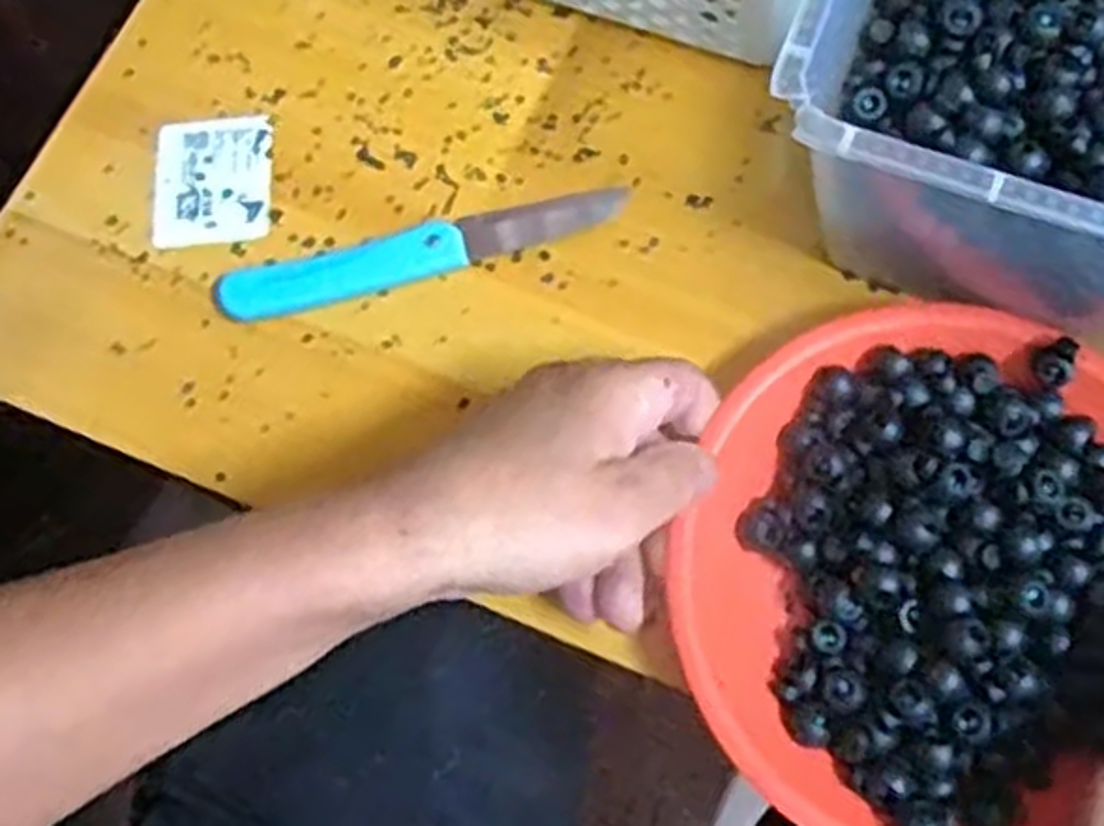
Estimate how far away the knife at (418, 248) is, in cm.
49.3
